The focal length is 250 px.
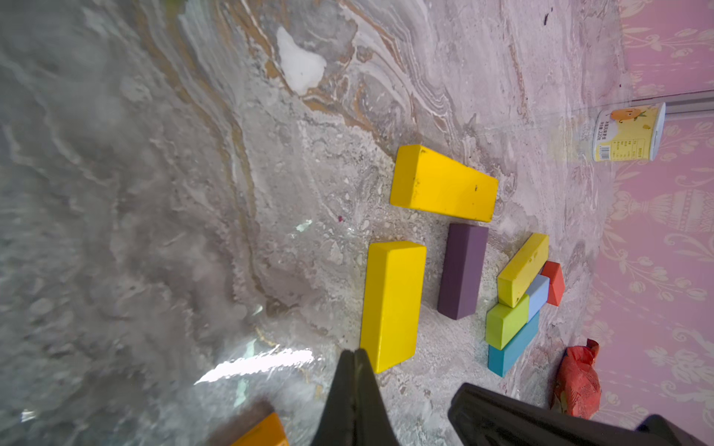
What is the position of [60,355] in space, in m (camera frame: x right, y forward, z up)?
(-0.079, 0.067, -0.034)

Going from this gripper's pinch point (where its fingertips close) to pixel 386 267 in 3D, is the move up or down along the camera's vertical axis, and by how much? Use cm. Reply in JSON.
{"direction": "up", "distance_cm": 2.9}

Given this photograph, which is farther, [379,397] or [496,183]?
[496,183]

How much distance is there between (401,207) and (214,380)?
0.112 m

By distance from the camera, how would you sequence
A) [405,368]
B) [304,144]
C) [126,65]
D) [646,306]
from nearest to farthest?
1. [126,65]
2. [304,144]
3. [405,368]
4. [646,306]

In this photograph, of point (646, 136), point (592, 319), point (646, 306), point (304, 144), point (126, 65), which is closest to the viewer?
point (126, 65)

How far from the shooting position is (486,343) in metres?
0.242

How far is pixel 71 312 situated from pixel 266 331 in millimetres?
57

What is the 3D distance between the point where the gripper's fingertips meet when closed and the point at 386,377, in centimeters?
7.4

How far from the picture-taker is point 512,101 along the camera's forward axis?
0.207 metres

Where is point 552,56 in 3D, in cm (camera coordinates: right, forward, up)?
(19.6, 24.6, 15.0)

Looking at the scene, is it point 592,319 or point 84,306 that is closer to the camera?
point 84,306

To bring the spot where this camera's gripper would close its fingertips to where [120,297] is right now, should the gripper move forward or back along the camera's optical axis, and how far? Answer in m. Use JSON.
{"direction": "back", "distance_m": 0.022}

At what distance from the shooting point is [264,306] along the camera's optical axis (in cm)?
10.1

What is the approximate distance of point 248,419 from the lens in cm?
10.3

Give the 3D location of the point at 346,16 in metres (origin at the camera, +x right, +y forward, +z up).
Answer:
(-0.003, 0.105, 0.080)

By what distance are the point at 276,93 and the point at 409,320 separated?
120 millimetres

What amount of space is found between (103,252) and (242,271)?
0.038 meters

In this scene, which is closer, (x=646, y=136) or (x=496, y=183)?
(x=496, y=183)

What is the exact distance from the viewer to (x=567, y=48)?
0.878 feet

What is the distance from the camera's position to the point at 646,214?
543 mm

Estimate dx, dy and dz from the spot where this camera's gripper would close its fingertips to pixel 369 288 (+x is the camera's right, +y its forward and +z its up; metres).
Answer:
(0.008, 0.034, 0.017)

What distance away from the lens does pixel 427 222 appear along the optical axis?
0.521 feet

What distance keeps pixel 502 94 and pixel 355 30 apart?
146 millimetres

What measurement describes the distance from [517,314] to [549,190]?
150mm

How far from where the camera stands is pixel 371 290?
0.128m

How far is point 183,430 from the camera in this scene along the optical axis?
0.290 feet
